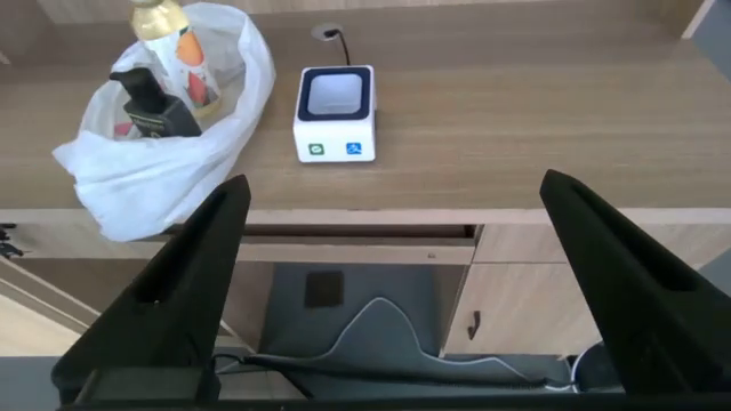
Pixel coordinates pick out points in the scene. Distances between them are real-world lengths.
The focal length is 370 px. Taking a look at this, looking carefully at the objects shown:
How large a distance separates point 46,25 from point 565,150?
0.975m

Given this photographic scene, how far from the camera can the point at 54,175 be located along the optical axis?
19.46 inches

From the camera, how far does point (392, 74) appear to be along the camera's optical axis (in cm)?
58.2

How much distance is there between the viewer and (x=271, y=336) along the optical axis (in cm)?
109.1

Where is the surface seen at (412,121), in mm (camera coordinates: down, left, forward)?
(-116, -62, 519)

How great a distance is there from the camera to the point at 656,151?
1.525 ft

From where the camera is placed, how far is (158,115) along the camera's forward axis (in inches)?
15.44

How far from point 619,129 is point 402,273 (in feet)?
2.616

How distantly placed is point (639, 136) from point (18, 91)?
0.948 meters

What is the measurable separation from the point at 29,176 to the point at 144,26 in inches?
10.50

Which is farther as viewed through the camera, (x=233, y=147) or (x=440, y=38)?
(x=440, y=38)

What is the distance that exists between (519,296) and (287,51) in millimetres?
612

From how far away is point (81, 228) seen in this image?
1.714 feet

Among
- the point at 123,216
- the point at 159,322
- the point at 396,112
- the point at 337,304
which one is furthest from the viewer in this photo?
the point at 337,304

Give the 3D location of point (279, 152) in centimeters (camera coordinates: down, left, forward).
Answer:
(-7.0, 12.0, 49.7)

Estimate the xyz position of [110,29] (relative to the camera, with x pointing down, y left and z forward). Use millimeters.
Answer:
(-338, 499, 703)

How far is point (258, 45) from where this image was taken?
502mm

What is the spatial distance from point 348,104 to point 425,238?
0.730 ft

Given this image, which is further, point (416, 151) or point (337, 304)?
point (337, 304)

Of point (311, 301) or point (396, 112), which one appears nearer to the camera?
point (396, 112)

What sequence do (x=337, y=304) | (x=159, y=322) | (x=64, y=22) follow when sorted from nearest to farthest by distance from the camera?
(x=159, y=322)
(x=64, y=22)
(x=337, y=304)

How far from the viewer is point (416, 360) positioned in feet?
3.423

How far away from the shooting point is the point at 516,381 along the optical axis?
1.010 metres
